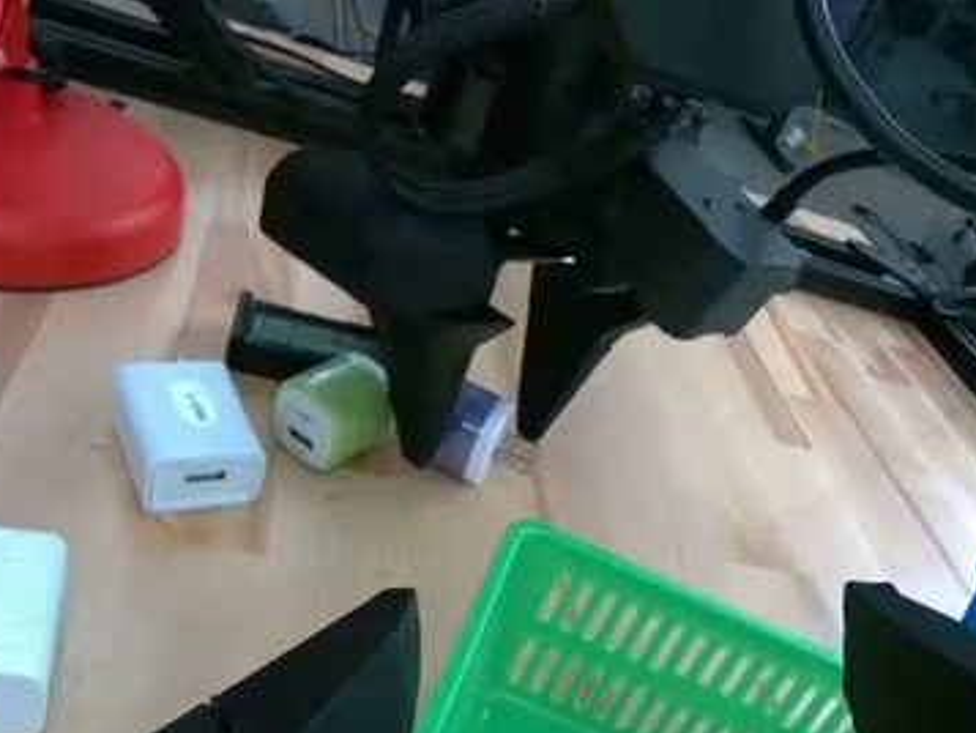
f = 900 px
The approach-axis offset between the TCP and the white charger at [192, 447] is 15.9 cm.
In the left-right direction, the white charger at [192, 447] is displaced from the claw by 12.4 cm left.
